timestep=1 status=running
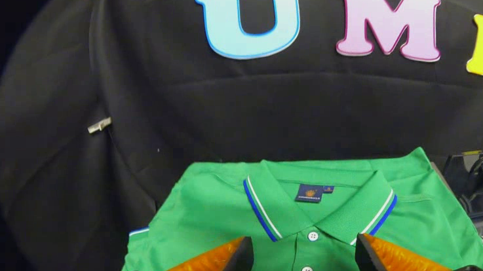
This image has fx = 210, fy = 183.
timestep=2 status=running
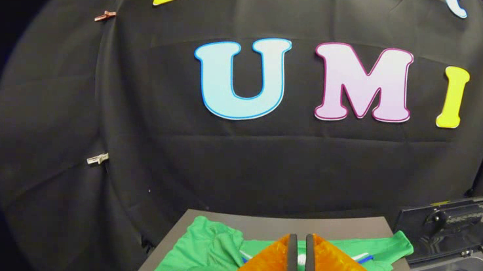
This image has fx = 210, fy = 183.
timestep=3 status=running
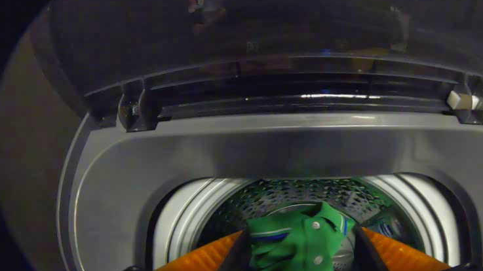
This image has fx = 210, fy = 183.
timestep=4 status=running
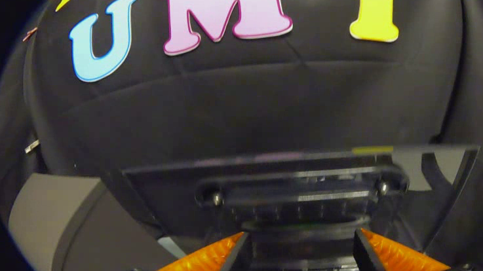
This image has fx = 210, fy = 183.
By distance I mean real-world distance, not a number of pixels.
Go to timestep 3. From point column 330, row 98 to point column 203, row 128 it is seventy-three millimetres.
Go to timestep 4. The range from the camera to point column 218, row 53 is five hundred forty-one millimetres.
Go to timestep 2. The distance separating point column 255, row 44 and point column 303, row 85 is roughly two hundred thirty-three millimetres.
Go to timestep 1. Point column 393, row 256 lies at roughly eighty-one millimetres from the camera.
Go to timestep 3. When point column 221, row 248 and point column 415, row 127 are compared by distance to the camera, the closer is point column 415, row 127.
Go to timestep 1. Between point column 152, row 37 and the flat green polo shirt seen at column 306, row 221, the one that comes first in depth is the flat green polo shirt seen at column 306, row 221.
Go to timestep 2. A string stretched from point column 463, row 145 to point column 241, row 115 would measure nine hundred seventy-six millimetres.
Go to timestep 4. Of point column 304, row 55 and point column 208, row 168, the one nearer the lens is point column 208, row 168.
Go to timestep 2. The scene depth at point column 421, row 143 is six hundred twenty millimetres.
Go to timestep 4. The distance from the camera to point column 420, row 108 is five hundred twenty-five millimetres.
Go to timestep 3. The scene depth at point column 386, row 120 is ninety-four millimetres.
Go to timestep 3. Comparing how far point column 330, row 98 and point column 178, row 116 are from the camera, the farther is point column 178, row 116.
